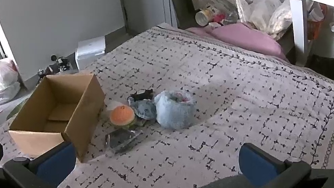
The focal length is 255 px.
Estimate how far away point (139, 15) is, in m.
1.83
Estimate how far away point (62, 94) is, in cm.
64.4
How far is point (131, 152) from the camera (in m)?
0.49
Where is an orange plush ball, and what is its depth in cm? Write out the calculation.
Position in the image: (121, 115)
Opposite edges: (109, 119), (134, 112)
Span in the image = sqrt((134 - 109)**2 + (119 - 112)**2) = 26 px
Real span ~ 5.6 cm
Distance = focal length * real span / span in the image = 255 * 5.6 / 26 = 54.9 cm
